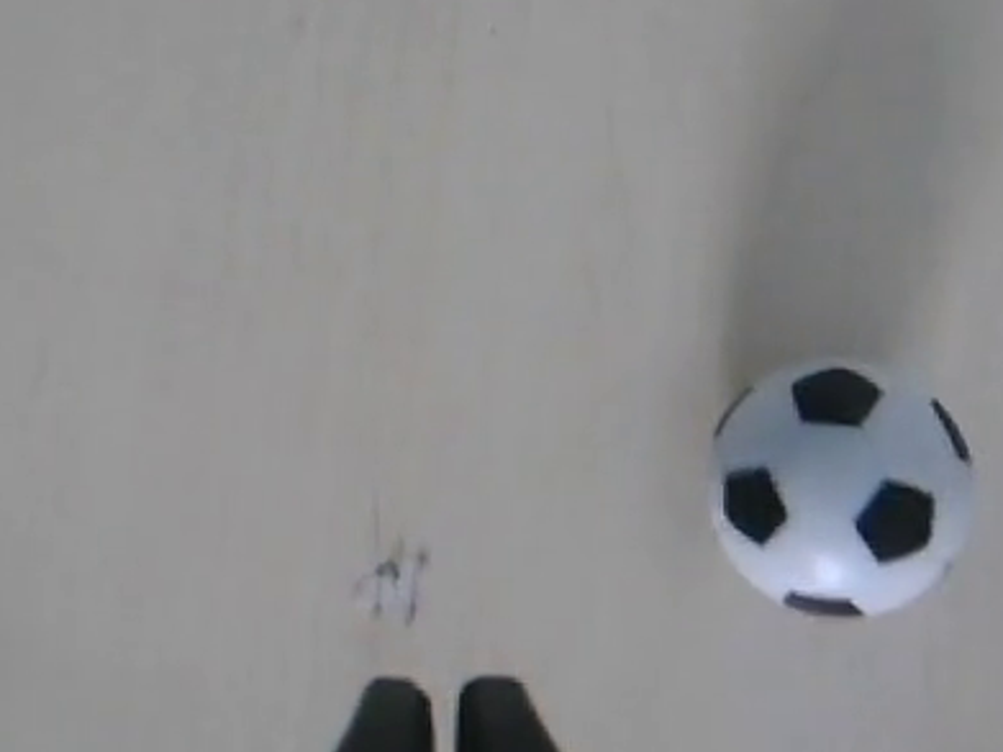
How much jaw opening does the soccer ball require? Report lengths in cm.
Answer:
It measures about 3.3 cm.
